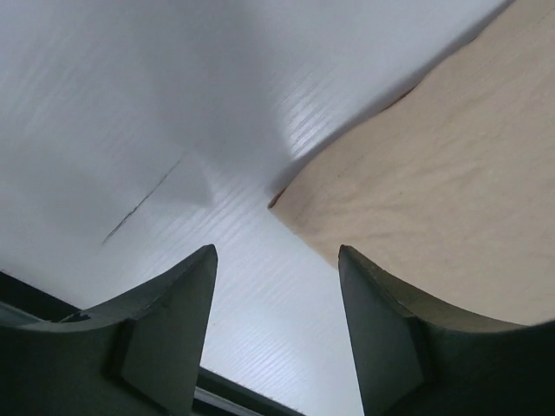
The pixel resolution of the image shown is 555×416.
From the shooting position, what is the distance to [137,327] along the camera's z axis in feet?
0.22

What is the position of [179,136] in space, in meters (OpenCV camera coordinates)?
(-0.043, -0.031, 0.148)

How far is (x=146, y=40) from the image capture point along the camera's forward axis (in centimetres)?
12.6

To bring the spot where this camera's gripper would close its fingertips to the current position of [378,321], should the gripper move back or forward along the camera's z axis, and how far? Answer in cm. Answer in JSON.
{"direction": "back", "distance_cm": 6.3}

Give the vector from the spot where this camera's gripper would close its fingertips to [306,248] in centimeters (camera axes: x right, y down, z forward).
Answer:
(1.8, 0.6, 4.2)

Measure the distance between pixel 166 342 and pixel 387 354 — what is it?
0.06 meters

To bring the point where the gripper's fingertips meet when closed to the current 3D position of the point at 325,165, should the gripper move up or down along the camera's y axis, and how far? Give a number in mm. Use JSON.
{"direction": "up", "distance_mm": 37}

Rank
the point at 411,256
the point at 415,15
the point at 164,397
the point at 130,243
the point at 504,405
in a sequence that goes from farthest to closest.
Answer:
1. the point at 411,256
2. the point at 130,243
3. the point at 415,15
4. the point at 164,397
5. the point at 504,405

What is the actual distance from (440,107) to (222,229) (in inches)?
4.93

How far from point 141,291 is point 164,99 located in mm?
82

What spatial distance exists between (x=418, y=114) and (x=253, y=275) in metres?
0.12

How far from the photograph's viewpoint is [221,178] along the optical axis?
0.530 feet

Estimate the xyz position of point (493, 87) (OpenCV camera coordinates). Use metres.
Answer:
(0.108, -0.060, 0.169)

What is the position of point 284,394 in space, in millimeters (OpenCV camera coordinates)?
(5, 142, 251)

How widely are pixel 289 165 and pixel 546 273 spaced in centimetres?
22.0

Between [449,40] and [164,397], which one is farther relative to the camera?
[449,40]

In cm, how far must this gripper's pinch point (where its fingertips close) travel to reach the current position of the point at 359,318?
5.3

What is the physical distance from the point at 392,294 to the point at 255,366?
6.79 inches

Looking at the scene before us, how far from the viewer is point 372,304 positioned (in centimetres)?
9.2

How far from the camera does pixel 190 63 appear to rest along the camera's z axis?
134 millimetres

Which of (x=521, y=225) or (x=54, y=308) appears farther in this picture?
(x=521, y=225)

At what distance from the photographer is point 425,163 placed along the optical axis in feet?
0.59

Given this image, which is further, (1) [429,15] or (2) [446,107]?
(2) [446,107]

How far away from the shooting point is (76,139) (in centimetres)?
13.9

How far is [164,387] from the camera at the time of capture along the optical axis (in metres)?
0.08

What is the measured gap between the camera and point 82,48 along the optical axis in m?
0.12

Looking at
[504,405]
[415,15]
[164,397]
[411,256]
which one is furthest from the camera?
[411,256]
